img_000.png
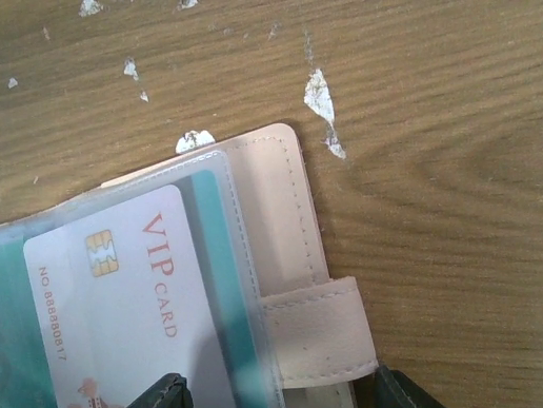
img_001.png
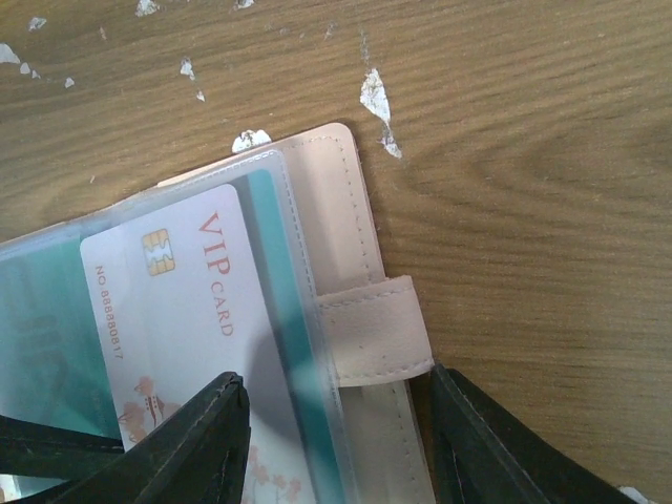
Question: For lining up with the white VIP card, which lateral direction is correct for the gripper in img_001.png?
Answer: Left.

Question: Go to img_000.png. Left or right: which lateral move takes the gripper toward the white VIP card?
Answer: Left.

